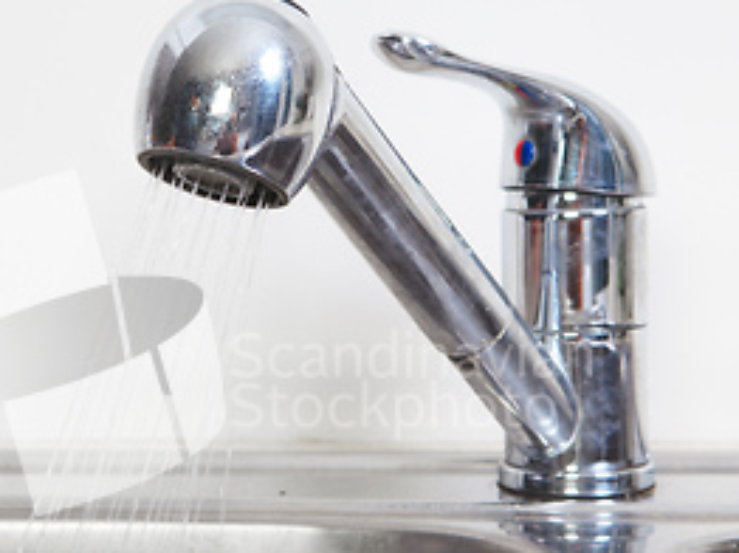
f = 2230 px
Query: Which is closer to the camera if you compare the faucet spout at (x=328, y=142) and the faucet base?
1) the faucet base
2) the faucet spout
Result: 2
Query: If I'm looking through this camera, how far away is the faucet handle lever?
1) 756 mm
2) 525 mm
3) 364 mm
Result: 1
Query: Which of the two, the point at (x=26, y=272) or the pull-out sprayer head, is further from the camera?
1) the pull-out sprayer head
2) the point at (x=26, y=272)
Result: 2
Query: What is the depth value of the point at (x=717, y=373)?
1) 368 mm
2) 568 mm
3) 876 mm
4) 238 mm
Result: 3
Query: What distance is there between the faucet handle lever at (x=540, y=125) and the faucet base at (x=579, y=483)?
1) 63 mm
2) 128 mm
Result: 2
